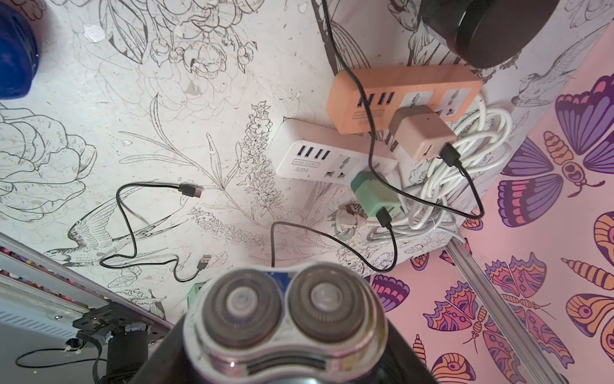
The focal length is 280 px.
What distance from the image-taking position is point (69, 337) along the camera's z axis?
44.9 centimetres

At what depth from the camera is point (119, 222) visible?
0.299 m

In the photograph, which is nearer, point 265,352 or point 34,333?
point 265,352

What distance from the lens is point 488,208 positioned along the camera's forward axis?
0.691 metres

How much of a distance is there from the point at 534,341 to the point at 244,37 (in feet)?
2.865

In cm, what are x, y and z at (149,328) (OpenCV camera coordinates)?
(-29.5, 23.6, 50.9)

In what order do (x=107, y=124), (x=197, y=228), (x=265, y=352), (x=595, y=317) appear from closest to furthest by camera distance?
(x=265, y=352) → (x=107, y=124) → (x=197, y=228) → (x=595, y=317)

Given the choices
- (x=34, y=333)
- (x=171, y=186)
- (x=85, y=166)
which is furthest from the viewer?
(x=34, y=333)

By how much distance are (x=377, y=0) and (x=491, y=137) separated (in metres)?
0.291

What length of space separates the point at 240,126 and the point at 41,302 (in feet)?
1.186

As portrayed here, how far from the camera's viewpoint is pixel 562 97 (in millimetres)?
458

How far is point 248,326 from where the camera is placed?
68mm

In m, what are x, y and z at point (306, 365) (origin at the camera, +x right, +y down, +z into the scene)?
(-0.001, 0.037, 0.067)

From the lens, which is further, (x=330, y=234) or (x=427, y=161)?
(x=330, y=234)

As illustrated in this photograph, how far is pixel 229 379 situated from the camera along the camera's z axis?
0.065m

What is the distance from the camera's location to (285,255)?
51.2cm

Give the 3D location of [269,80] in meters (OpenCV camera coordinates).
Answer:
(-0.034, -0.092, 0.236)

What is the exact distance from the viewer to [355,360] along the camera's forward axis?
6.8cm

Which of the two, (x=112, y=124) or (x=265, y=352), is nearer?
(x=265, y=352)

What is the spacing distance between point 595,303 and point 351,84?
61.4 cm

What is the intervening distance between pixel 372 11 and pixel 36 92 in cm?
25.9

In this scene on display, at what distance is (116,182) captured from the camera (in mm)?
257

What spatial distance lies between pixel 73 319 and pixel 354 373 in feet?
1.711
